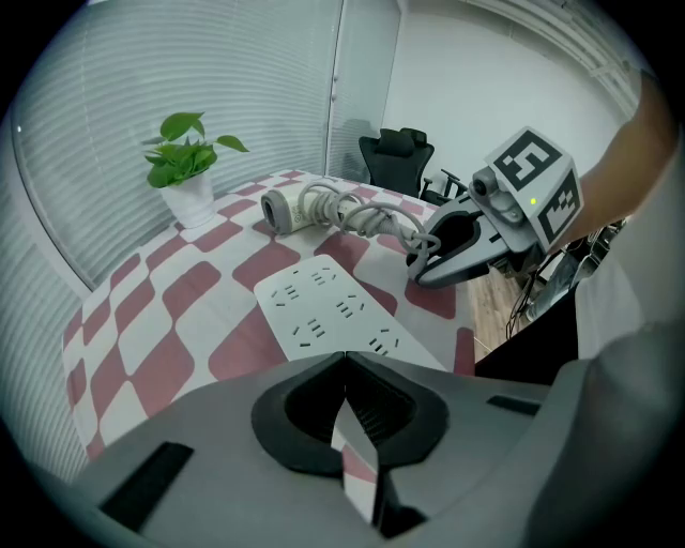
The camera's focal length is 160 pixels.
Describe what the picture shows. A fisheye view from a gripper shows a table with a red and white checked cloth, holding a potted plant, a white power strip and a cylindrical object with a coiled cord, while a second gripper reaches in from the right.
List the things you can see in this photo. There is a potted plant, a white power strip, a cylindrical object, a coiled grey cord, a checked tablecloth, a black office chair, window blinds, two grippers and a person's arm.
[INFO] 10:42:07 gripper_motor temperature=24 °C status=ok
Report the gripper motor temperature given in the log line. The gripper motor temperature is 24 °C.
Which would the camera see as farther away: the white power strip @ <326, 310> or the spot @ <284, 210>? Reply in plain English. The spot @ <284, 210> is further.
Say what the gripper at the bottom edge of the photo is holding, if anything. Nothing; its jaws look empty.
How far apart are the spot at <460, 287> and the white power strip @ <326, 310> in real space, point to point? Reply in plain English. Straight line: 20.7 cm.
